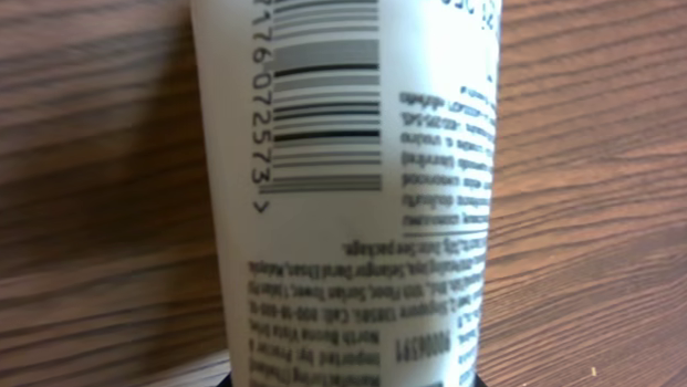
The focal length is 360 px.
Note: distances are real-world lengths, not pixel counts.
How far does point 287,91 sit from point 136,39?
0.079 m

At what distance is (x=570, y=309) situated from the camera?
0.200 metres

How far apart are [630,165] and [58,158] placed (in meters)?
0.266

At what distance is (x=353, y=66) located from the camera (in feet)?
0.203

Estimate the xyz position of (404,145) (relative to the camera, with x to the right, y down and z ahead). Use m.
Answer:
(0.011, -0.008, 0.063)

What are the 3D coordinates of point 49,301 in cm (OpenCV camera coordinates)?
(-9.3, 3.4, 11.3)

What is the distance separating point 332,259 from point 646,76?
229 millimetres

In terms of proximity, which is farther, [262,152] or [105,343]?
[105,343]

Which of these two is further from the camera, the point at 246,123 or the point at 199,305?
the point at 199,305

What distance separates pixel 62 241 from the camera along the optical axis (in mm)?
112

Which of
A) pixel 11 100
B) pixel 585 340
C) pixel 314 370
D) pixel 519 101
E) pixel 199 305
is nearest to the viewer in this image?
pixel 314 370

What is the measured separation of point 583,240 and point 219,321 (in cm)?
19.1

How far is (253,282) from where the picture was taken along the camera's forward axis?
66mm

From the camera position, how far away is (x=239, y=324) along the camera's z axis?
6.9 cm

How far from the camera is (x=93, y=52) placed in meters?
0.108

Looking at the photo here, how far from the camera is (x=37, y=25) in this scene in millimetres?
103

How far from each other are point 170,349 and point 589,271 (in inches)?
8.45

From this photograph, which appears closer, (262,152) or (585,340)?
(262,152)

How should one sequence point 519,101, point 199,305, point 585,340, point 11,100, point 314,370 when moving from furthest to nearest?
point 585,340 > point 519,101 > point 199,305 > point 11,100 > point 314,370

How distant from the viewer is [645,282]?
0.728 feet

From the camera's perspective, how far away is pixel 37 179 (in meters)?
0.107

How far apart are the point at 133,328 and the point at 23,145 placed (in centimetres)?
6.7

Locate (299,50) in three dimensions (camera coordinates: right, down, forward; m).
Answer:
(-0.008, -0.025, 0.062)
